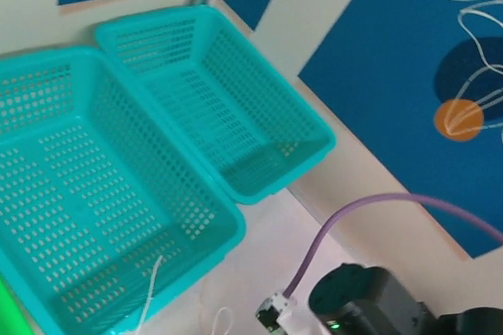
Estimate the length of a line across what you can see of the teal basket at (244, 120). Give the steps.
Physical size ~ 35.5 cm
Edge pixels: (146, 13), (295, 178)
Size in pixels = sqrt((295 - 146)**2 + (178 - 13)**2) = 222 px
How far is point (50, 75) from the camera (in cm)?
51.7
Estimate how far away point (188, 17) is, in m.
0.671
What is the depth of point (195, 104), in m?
0.711
